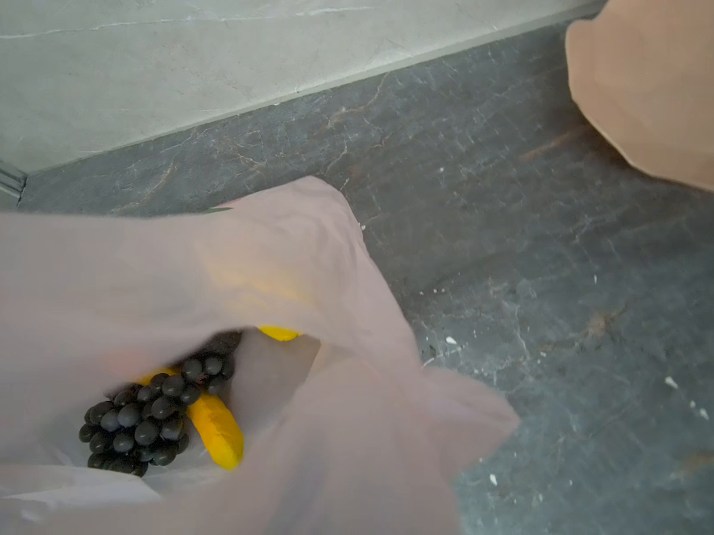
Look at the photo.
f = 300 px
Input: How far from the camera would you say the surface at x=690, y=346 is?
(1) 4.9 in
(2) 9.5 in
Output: (2)
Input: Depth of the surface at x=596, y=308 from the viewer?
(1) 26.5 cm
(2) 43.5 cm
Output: (1)
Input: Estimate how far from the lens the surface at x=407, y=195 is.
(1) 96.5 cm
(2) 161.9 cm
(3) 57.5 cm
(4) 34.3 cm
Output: (4)
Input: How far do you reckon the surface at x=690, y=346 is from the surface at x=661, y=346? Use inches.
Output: 0.7 in.
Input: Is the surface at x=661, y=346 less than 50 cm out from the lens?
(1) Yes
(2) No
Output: (1)
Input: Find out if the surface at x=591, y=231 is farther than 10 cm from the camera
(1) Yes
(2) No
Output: (1)
